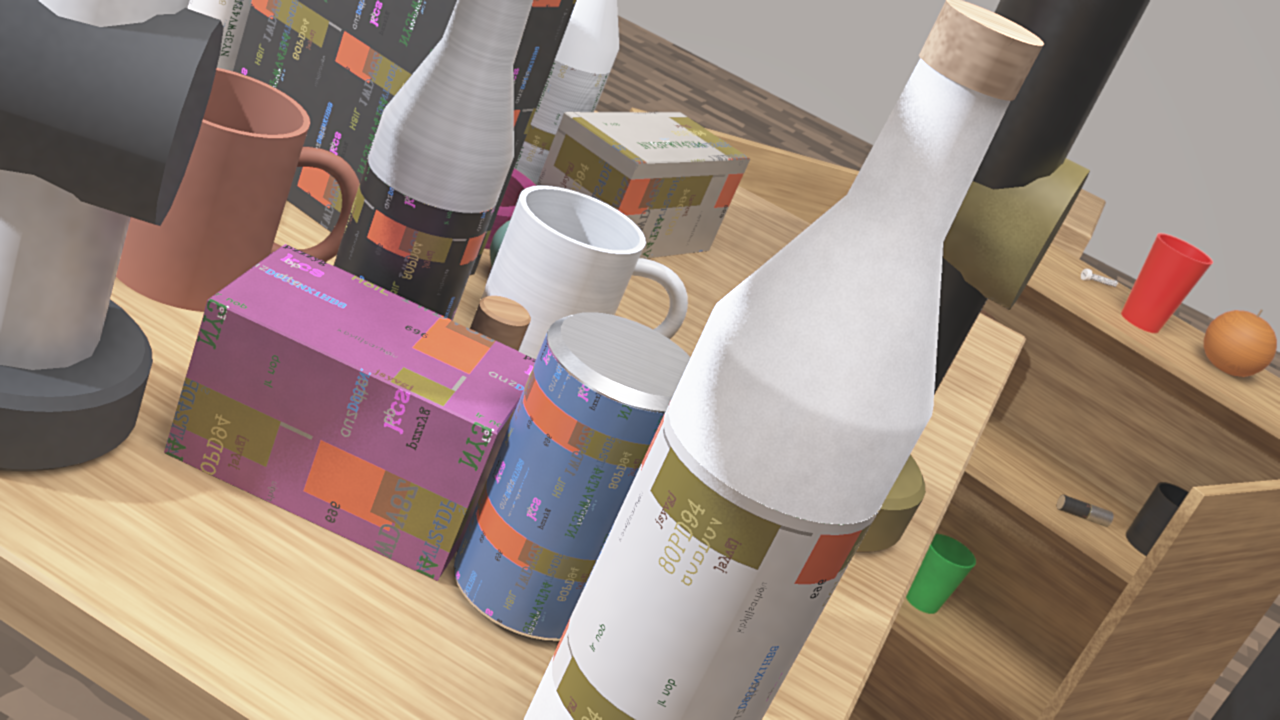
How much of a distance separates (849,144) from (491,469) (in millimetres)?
4627

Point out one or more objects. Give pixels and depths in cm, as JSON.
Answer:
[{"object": "mug", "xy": [231, 197], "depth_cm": 68.1}]

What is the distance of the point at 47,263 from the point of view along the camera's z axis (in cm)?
53.6

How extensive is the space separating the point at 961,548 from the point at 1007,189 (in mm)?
1446

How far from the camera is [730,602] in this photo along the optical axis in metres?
0.458

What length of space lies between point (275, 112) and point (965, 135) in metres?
0.422

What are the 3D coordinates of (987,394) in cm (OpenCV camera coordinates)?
(24.0, 2.4, 100.7)

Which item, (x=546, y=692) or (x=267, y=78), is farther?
(x=267, y=78)

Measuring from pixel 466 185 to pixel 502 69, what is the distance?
0.052 meters

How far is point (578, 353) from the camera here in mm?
545

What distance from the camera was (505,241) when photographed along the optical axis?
780mm

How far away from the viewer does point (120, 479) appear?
57.8 cm

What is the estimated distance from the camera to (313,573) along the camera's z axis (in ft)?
1.881

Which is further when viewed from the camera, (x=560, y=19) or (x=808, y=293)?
(x=560, y=19)

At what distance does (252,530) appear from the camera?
0.582 meters

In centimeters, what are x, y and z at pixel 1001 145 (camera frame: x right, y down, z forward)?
(16.2, -9.6, 65.6)

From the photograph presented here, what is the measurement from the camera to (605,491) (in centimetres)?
55.3
